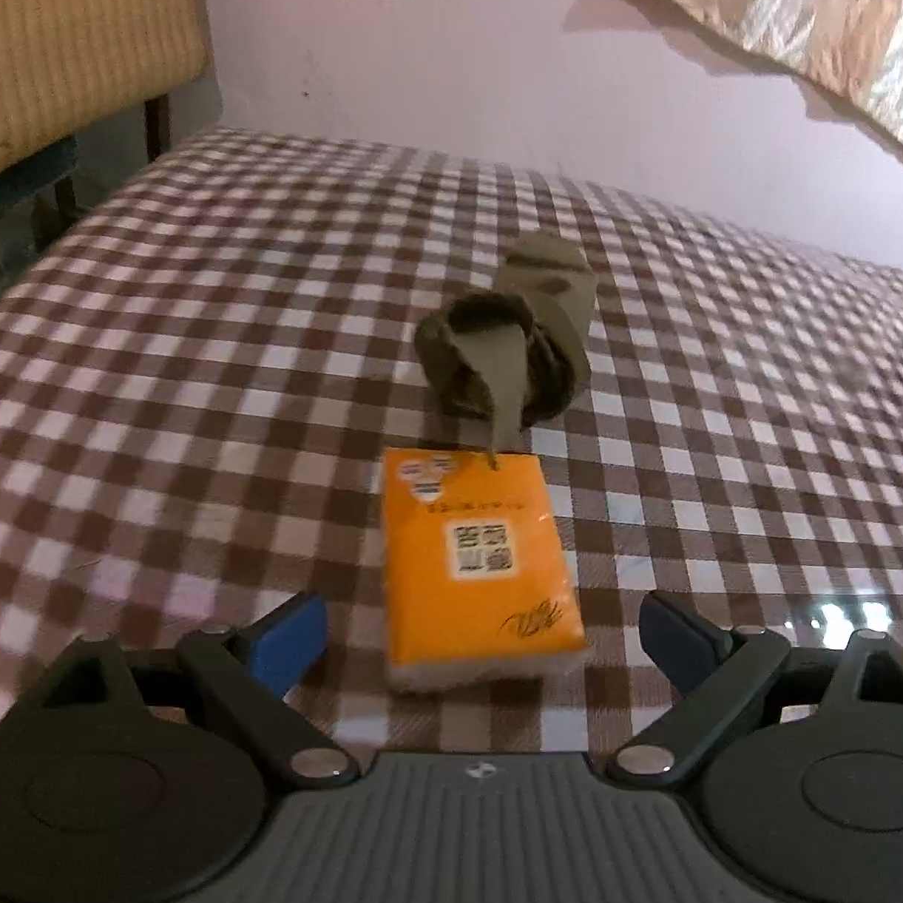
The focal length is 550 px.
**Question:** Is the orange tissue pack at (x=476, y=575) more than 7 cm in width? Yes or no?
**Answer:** No

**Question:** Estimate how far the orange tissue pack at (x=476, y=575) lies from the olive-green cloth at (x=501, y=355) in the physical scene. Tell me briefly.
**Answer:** Straight line: 6 cm.

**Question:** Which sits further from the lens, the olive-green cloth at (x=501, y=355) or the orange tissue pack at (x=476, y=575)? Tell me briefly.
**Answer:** The olive-green cloth is the more distant one.

